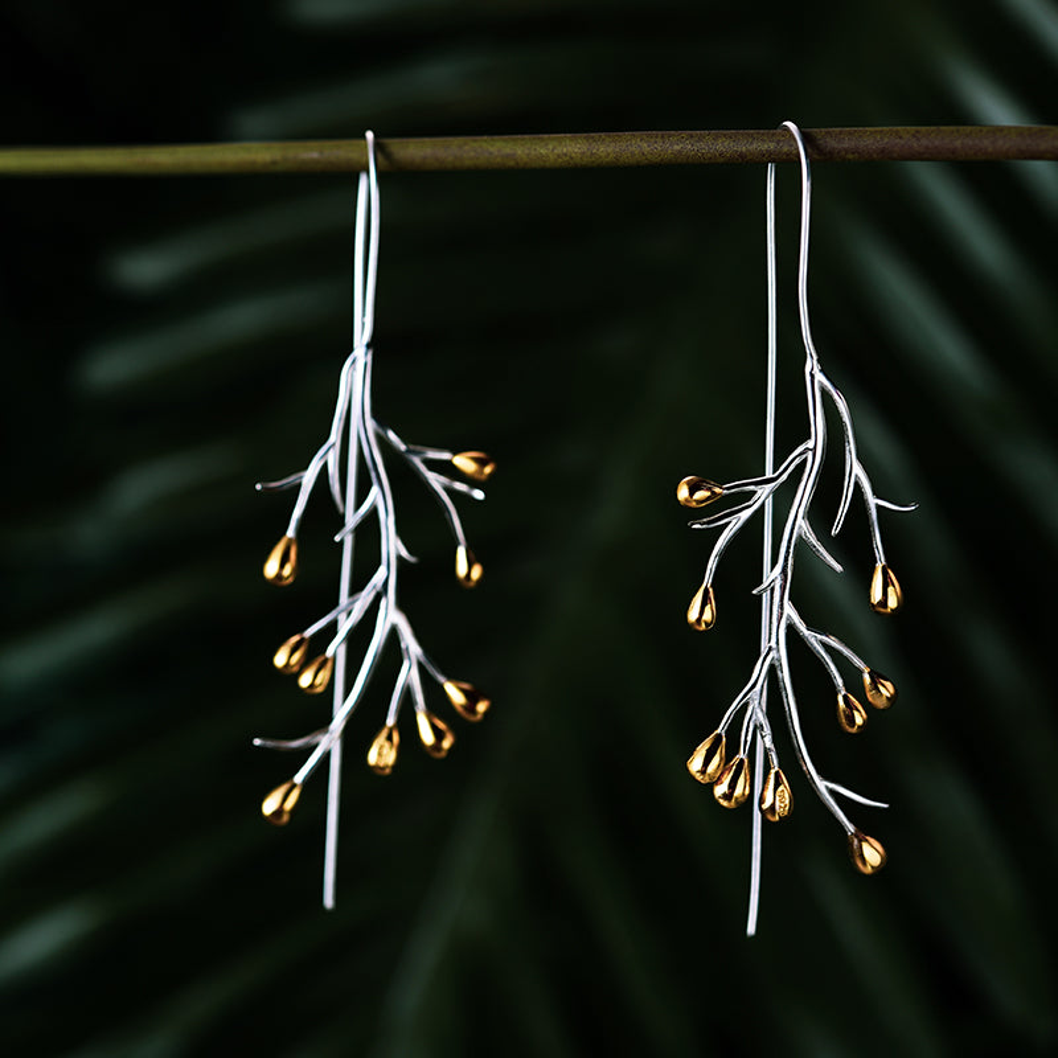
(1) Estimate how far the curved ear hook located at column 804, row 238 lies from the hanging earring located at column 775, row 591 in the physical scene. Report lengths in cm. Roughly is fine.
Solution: 3 cm.
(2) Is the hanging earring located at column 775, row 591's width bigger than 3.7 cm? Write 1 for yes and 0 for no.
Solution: 0
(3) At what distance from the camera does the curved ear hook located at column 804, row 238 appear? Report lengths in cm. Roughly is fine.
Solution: 13 cm.
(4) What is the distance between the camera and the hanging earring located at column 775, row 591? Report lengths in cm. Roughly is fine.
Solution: 14 cm.
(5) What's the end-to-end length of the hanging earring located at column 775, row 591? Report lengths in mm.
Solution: 65 mm.
